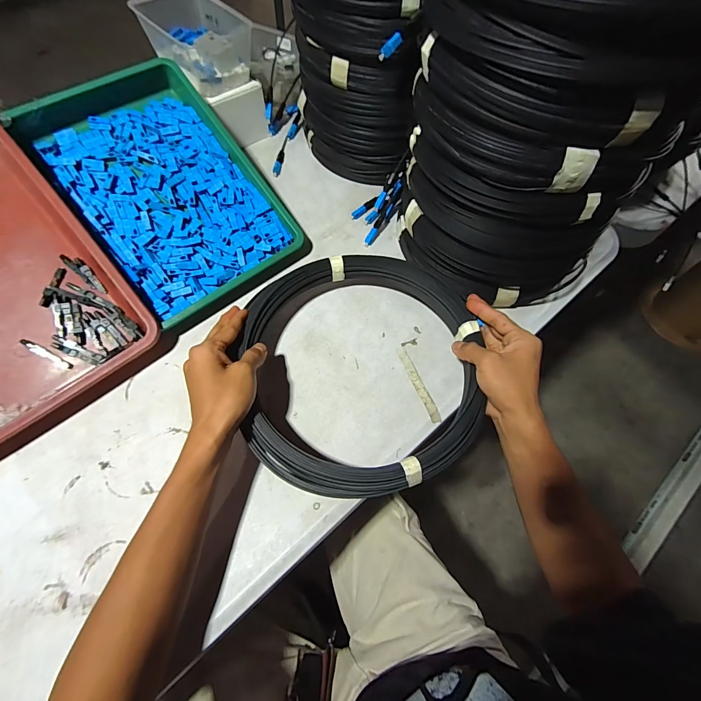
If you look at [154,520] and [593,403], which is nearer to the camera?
[154,520]

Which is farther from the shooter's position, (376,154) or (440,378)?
(376,154)

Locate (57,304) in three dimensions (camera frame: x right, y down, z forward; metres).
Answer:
(-0.355, -0.056, 0.417)

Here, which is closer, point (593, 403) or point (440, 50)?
point (440, 50)

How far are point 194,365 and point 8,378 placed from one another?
0.26 metres

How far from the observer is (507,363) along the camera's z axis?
343 mm

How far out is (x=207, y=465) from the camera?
296mm

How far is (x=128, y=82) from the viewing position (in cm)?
46.8

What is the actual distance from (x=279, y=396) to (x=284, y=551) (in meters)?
0.16

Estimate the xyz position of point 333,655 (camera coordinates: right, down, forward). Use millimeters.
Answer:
(-22, 403, 455)

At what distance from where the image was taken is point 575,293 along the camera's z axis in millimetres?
491

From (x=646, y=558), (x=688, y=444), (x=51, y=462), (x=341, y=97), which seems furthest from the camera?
(x=688, y=444)

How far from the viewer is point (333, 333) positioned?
0.46m

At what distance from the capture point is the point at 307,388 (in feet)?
1.38

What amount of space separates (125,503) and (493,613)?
998mm

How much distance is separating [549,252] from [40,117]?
25.18 inches

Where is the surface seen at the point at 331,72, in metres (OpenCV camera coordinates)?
(-0.025, -0.375, 0.464)

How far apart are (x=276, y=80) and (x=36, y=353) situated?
0.60 m

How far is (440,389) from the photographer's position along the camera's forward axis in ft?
1.38

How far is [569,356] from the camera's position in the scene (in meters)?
1.33

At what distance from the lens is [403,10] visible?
0.39m

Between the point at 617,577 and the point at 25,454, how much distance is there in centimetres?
60.3

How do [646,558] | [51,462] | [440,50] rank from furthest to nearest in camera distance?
1. [646,558]
2. [51,462]
3. [440,50]
